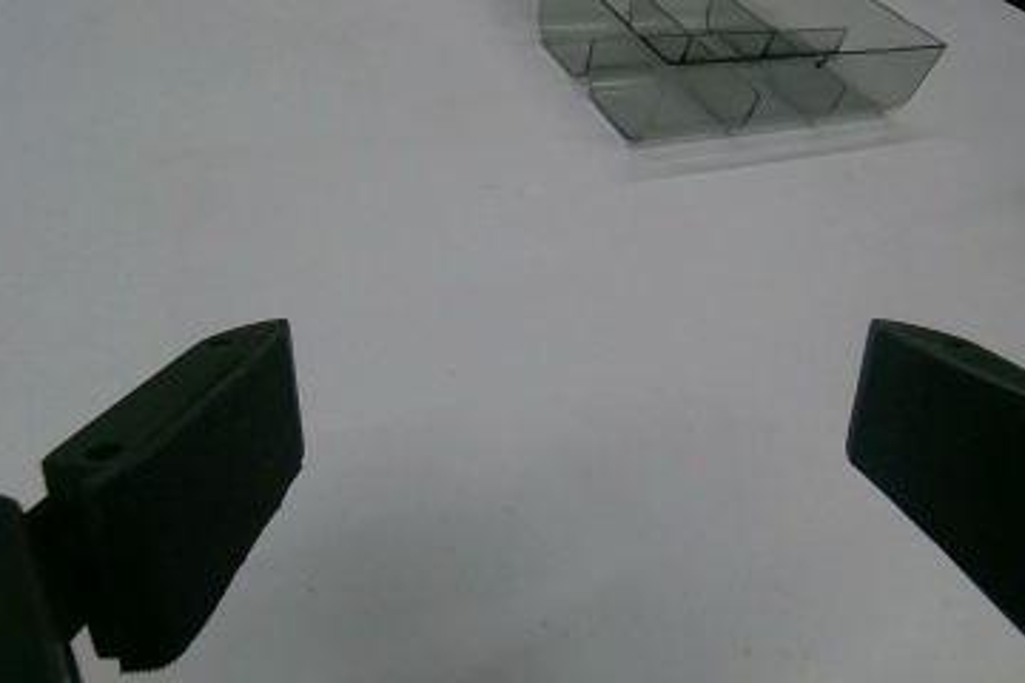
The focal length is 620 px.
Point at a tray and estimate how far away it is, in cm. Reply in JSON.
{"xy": [727, 66], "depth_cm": 27.9}
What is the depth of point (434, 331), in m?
0.202
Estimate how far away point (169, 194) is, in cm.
22.2
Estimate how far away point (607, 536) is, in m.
0.167
